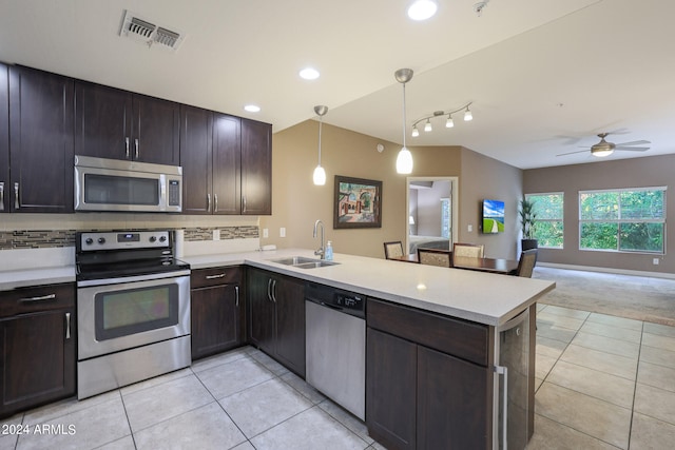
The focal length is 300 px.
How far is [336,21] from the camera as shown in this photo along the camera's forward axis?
166 cm

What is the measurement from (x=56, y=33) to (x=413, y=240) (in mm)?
5792

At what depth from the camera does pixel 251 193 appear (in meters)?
3.27

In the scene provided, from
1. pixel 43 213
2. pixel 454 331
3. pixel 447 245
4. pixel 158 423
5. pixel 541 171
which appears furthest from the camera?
pixel 541 171

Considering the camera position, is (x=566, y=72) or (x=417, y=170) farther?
(x=417, y=170)

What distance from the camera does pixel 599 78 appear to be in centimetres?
296

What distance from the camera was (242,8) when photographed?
1569 millimetres

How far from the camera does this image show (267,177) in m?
3.38

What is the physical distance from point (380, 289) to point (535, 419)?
55.9 inches

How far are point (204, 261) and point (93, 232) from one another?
88cm

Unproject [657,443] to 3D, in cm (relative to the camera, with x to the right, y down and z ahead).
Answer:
(186, 127, 175)

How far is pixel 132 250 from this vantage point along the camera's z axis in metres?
2.62

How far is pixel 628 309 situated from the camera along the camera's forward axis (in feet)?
14.3

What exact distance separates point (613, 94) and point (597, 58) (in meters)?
1.11

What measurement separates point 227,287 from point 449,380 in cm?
211

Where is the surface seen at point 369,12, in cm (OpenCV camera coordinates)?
(17, -112, 157)

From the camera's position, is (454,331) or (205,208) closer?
(454,331)

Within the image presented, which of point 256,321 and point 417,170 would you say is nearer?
point 256,321

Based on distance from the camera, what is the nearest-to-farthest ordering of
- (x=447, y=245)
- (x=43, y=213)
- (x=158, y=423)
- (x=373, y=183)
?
(x=158, y=423) → (x=43, y=213) → (x=373, y=183) → (x=447, y=245)

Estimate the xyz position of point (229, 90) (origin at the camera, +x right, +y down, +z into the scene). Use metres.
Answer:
(-0.92, -1.15, 2.54)

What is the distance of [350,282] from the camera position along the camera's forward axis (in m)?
1.86

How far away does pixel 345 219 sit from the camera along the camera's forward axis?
4.49m

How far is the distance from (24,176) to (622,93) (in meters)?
5.62
